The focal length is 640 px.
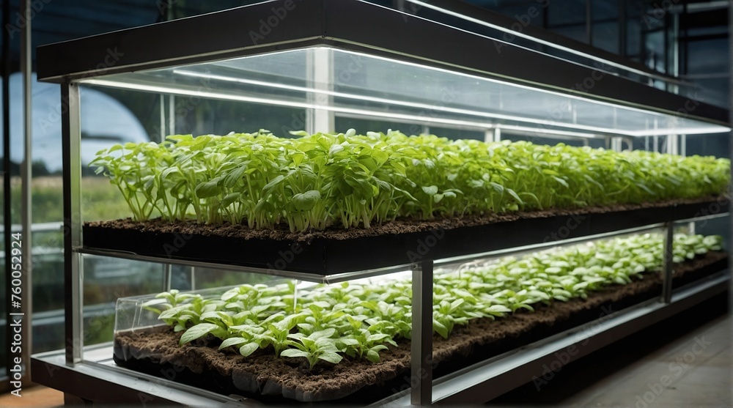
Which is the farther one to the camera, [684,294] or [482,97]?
[684,294]

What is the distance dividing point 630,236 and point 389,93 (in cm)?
351

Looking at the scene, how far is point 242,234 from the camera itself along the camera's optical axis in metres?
2.24

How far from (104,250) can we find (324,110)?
3.66ft

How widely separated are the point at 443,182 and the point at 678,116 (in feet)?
10.2

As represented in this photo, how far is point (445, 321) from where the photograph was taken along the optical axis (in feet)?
8.93

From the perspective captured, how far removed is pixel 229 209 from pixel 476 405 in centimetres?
126

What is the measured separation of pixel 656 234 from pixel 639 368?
174cm

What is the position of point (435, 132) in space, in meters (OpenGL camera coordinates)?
(0.43, 0.45, -4.01)

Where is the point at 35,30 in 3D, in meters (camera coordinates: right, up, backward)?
(-2.06, 1.08, -3.96)

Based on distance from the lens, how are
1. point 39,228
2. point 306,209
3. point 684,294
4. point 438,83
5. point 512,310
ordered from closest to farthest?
point 306,209 < point 438,83 < point 512,310 < point 39,228 < point 684,294

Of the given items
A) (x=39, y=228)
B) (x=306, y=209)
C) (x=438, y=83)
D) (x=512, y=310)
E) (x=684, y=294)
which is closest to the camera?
(x=306, y=209)

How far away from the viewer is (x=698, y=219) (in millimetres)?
5152

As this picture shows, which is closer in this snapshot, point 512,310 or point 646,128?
point 512,310

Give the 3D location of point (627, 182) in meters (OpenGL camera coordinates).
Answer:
(1.70, 0.14, -4.14)

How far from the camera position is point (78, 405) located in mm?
2914

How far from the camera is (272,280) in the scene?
3.21 meters

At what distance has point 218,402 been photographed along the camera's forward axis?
7.50 feet

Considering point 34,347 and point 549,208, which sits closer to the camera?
point 549,208

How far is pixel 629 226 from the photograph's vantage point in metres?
3.96

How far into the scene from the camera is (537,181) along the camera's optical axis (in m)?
3.34

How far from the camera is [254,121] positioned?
3799mm

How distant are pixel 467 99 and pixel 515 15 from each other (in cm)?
240
